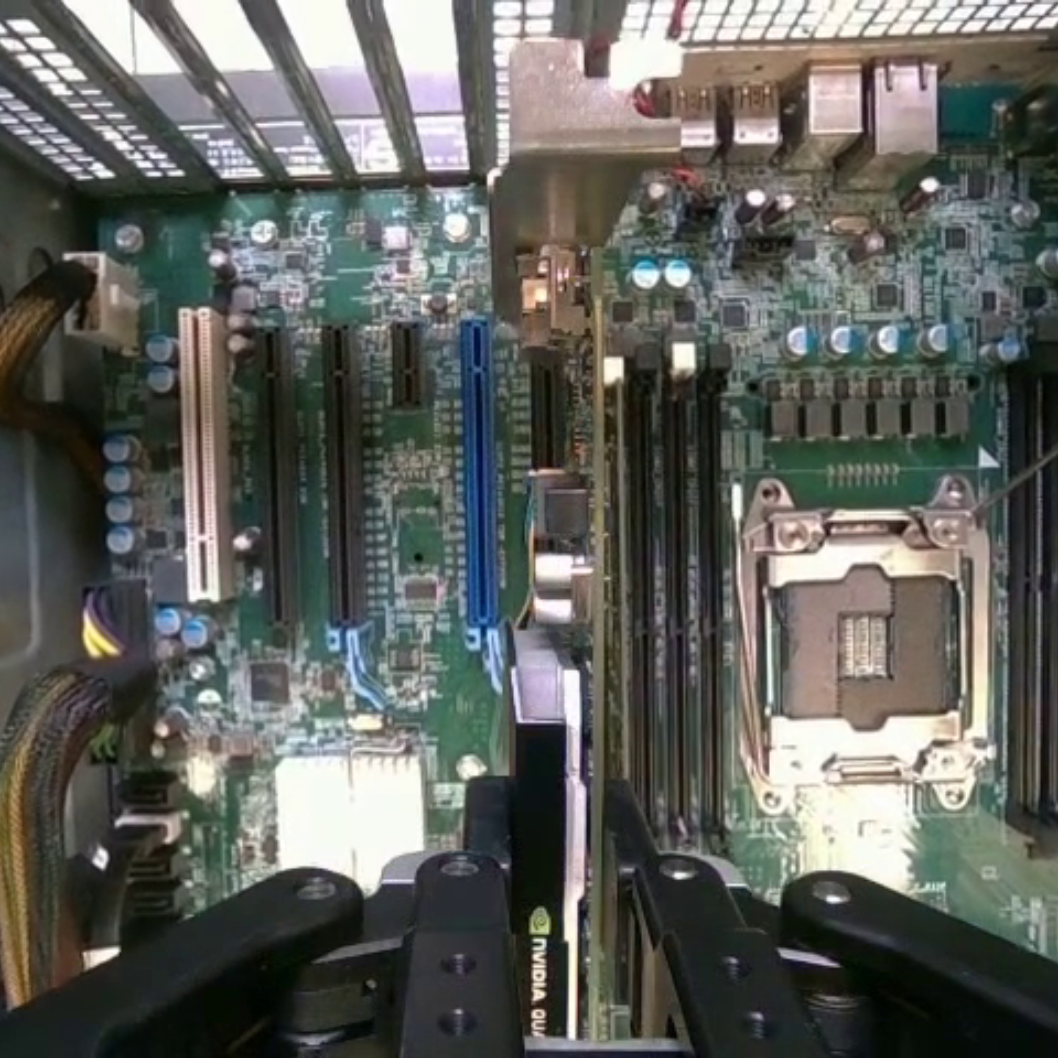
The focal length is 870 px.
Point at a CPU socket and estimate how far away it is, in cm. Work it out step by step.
Position in the image: (867, 605)
Edge pixels: (865, 510), (865, 781)
Size in pixels = 781 - 510 = 271 px
Actual size: about 8.2 cm
Depth = focal length * actual size / size in pixels = 870 * 8.2 / 271 = 26.3 cm
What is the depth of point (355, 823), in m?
0.267
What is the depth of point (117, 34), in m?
0.175
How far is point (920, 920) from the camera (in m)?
0.099
